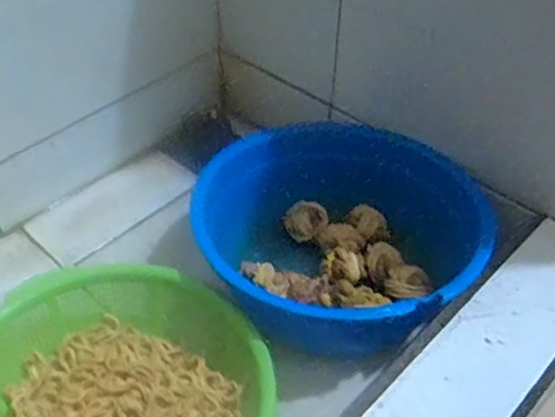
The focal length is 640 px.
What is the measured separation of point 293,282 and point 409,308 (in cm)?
18.6

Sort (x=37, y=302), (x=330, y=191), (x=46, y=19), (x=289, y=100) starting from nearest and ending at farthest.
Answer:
(x=37, y=302)
(x=46, y=19)
(x=330, y=191)
(x=289, y=100)

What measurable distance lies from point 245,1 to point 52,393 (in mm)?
557

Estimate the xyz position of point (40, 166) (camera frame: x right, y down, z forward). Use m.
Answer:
(-0.307, -0.055, 0.818)

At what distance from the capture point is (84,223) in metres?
0.84

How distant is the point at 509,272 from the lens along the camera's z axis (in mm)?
665

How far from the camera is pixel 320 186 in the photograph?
824mm

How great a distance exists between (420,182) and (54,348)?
0.45 m

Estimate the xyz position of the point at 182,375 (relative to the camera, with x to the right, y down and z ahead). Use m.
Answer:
(-0.096, 0.168, 0.641)

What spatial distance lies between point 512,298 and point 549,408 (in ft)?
0.82

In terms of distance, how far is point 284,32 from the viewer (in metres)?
0.86

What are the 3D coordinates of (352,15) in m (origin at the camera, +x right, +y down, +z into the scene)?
(0.090, -0.231, 0.769)

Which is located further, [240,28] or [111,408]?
[240,28]

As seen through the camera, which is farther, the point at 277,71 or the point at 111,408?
the point at 277,71

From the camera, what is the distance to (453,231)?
726mm

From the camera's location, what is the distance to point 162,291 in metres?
0.67

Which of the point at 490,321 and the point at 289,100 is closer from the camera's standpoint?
the point at 490,321

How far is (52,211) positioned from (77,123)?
0.12 m

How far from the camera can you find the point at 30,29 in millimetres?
720

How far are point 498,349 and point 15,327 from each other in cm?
46.8

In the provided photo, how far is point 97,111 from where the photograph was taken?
85.2cm

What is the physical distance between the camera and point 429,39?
727mm

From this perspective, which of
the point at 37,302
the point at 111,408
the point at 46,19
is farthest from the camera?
the point at 46,19
